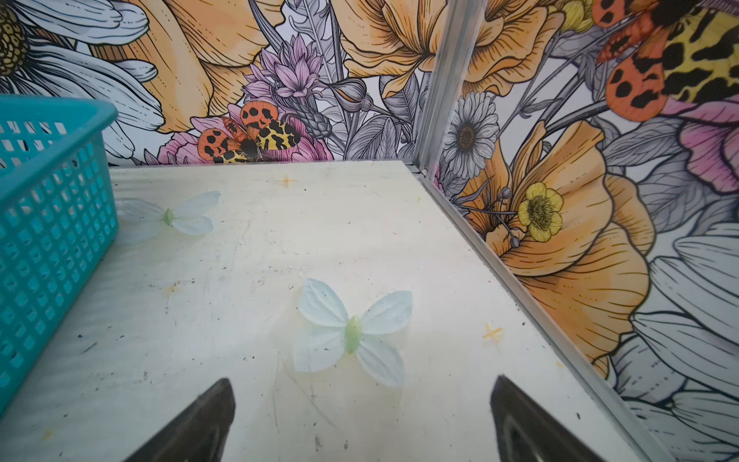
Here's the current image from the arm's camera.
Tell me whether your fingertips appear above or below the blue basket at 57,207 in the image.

The fingertips appear below the blue basket at 57,207 in the image.

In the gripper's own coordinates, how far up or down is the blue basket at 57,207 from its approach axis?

You'd move 2.8 cm up.

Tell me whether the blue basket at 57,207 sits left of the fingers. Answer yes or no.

Yes

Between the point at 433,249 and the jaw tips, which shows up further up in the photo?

The point at 433,249 is further up in the photo.

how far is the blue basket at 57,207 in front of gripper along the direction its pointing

Looks like 11.3 cm.

